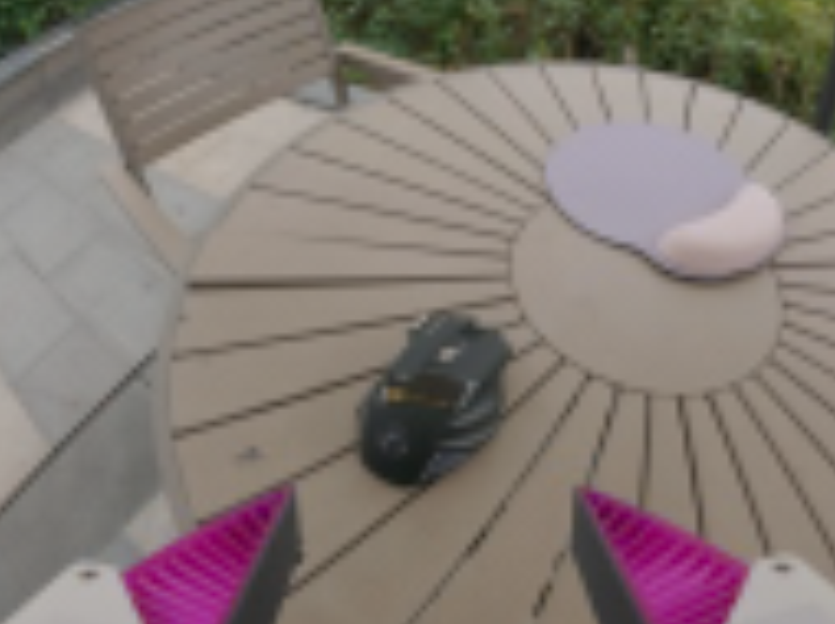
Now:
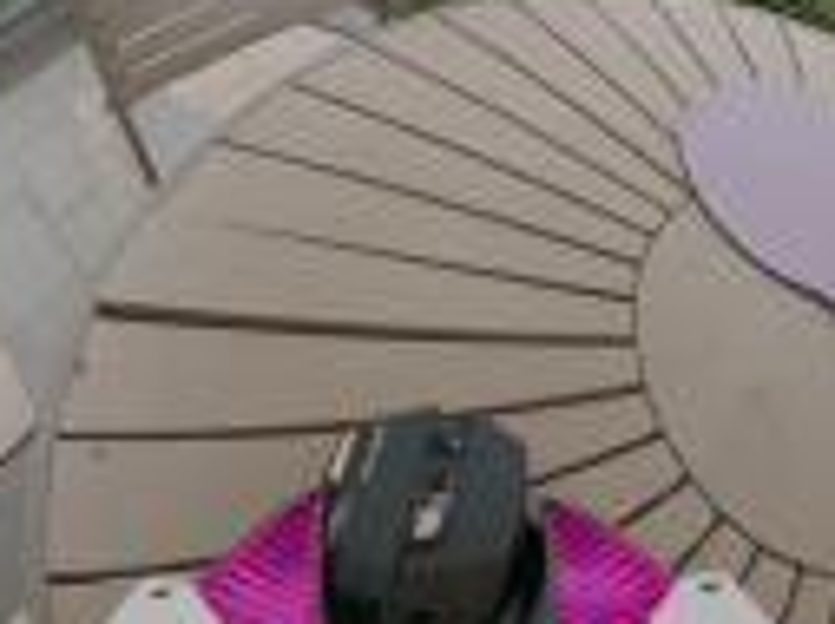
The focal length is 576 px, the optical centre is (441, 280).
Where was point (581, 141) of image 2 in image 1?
[481, 173]
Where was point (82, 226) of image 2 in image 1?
[75, 282]
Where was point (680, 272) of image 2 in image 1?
[538, 241]
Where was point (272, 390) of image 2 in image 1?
[307, 316]
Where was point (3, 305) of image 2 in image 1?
[6, 354]
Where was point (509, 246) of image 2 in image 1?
[436, 235]
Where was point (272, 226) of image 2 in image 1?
[295, 233]
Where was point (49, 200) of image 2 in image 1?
[41, 259]
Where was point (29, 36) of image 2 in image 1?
[8, 106]
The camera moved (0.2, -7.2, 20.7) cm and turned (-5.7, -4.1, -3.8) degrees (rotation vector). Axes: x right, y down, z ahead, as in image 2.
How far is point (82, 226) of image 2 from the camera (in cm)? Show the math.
Same point in image 1: (75, 282)
Lens distortion: too large to triangulate
Estimated depth ≈ 145.6 cm
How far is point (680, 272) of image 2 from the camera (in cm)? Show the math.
Same point in image 1: (538, 241)
Lens distortion: too large to triangulate
Estimated depth ≈ 27.6 cm
